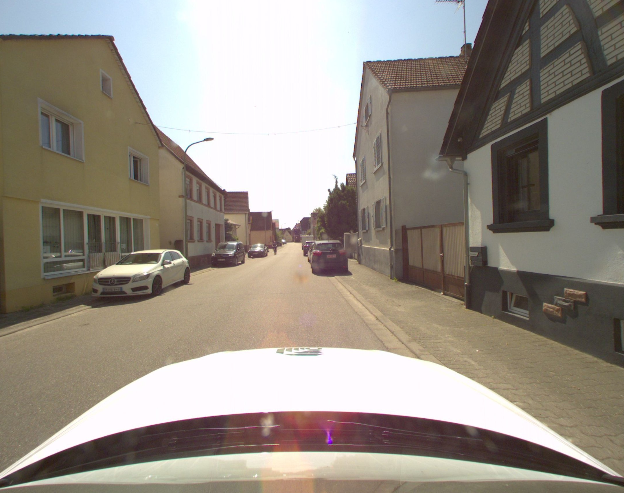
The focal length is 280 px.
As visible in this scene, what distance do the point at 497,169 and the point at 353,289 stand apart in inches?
197

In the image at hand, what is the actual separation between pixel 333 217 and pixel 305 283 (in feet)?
57.4

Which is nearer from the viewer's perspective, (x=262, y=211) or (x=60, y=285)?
(x=60, y=285)

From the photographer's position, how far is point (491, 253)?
5.47 m

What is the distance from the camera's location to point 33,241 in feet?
23.7

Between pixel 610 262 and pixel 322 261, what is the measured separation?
10.5 metres

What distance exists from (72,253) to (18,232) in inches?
90.5

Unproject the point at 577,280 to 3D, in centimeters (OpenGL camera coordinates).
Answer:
(337, -43, -380)

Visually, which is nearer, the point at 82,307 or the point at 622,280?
the point at 622,280

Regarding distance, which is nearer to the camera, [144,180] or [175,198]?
[144,180]

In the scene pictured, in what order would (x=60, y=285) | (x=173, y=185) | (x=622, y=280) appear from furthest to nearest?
1. (x=173, y=185)
2. (x=60, y=285)
3. (x=622, y=280)

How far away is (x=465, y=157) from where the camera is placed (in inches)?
239

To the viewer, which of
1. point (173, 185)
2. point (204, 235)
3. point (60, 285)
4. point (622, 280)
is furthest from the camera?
point (204, 235)

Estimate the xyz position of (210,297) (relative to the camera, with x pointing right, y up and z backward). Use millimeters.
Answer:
(-2840, -1407, -7653)

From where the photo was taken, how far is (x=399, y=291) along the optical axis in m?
8.18

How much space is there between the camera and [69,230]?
8.82 m

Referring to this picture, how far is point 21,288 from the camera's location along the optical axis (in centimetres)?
686

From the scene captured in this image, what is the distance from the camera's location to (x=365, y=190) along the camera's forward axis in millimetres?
15139

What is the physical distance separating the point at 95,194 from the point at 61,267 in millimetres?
2685

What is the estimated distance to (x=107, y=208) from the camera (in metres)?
10.1

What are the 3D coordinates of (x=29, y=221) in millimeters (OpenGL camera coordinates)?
(-7632, 671, -7118)

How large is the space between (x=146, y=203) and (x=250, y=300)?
8942 millimetres

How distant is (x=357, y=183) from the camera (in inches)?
679
